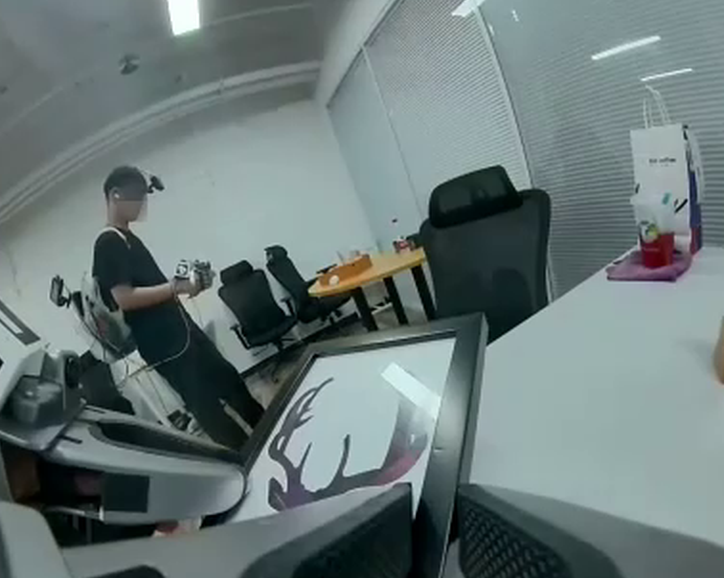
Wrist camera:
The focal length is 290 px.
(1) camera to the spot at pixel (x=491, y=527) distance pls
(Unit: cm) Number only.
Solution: 6
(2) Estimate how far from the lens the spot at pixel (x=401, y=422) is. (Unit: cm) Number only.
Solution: 13
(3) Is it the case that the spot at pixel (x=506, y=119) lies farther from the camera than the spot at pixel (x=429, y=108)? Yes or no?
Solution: No.
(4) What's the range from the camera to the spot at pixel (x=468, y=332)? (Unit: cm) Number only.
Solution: 15
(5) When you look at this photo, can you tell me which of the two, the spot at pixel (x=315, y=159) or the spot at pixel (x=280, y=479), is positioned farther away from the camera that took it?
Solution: spot at pixel (x=315, y=159)
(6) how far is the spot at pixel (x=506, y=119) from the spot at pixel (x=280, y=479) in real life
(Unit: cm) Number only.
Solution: 174
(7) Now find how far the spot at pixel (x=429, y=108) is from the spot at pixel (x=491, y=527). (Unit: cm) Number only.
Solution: 225
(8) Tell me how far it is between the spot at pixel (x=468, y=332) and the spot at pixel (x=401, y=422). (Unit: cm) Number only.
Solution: 6
